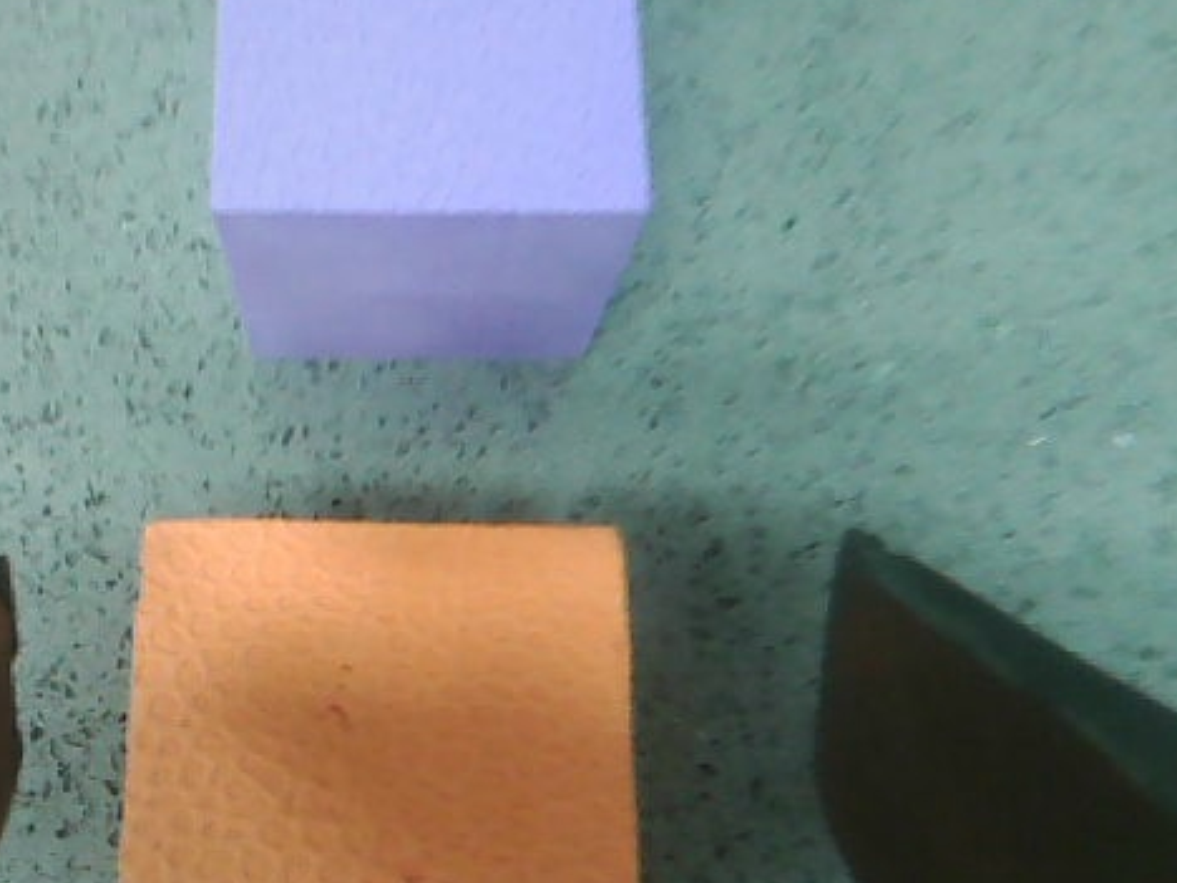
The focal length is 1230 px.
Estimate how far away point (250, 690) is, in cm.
14.7
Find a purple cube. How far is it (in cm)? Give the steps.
Location: (431, 189)
Endpoints: (218, 97), (643, 104)
Apparent span = sqrt((643 - 218)^2 + (104 - 97)^2) = 425 px
Actual span ≈ 5.9 cm
Depth = focal length * actual span / apparent span = 1230 * 5.9 / 425 = 17.1 cm
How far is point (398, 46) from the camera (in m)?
0.176
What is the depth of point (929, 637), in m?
0.092
